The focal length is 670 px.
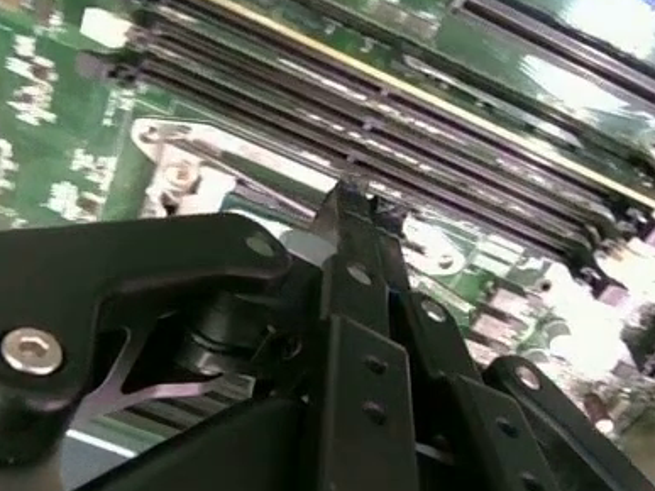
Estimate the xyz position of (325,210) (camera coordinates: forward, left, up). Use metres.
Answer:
(0.150, 0.000, 0.008)

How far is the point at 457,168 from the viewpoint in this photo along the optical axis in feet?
0.608

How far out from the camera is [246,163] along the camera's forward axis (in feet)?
0.620

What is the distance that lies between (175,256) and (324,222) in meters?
0.054

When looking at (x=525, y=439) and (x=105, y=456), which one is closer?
(x=525, y=439)

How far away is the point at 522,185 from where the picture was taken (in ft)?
0.610

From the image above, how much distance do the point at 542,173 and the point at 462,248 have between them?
1.26 inches

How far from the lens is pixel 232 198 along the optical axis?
0.625ft

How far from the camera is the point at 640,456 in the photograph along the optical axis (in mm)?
224

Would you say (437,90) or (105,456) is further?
(105,456)

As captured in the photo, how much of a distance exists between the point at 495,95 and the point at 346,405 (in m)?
0.115

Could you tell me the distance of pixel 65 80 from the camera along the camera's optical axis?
18.1 centimetres

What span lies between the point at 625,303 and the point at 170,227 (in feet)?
0.518

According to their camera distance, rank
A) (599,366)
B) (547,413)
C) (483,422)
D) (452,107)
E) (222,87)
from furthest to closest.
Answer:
(599,366)
(222,87)
(452,107)
(547,413)
(483,422)

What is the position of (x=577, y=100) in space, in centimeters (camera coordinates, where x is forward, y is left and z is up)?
(17.7, -6.5, 3.7)

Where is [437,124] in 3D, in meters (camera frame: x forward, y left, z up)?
(0.178, -0.029, 0.032)

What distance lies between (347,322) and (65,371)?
0.041m

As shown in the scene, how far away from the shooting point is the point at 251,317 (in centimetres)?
10.7

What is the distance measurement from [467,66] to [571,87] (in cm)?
2.7

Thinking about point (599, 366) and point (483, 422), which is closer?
point (483, 422)

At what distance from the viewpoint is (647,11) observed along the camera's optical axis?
16.5cm

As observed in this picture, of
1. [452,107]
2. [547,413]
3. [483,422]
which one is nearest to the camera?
[483,422]

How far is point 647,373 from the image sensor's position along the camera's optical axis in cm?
20.8
